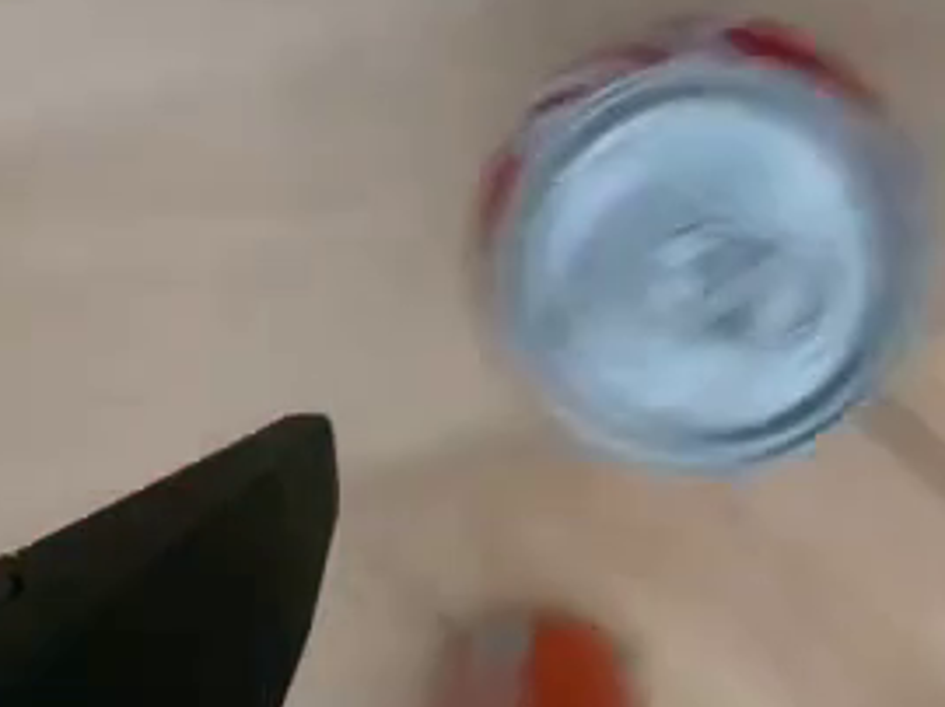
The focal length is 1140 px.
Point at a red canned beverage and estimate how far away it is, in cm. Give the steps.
Pixel: (705, 222)
Opposite edges: (526, 372), (883, 120)
Span in the image = sqrt((883 - 526)**2 + (372 - 120)**2) = 437 px
True span ~ 5.7 cm
Depth = focal length * true span / span in the image = 1140 * 5.7 / 437 = 14.9 cm
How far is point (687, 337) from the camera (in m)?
0.147
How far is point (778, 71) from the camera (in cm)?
14.7
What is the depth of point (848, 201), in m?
0.150
